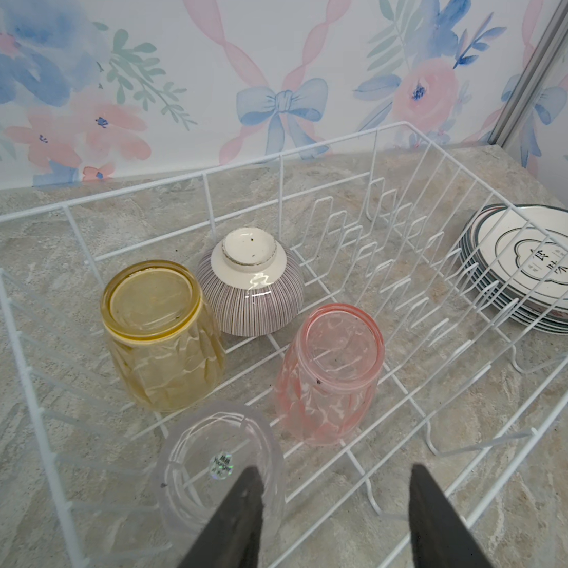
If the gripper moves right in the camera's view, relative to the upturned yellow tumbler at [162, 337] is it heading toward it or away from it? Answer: away from it
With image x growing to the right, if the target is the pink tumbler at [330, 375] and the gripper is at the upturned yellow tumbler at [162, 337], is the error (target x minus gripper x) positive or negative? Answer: positive
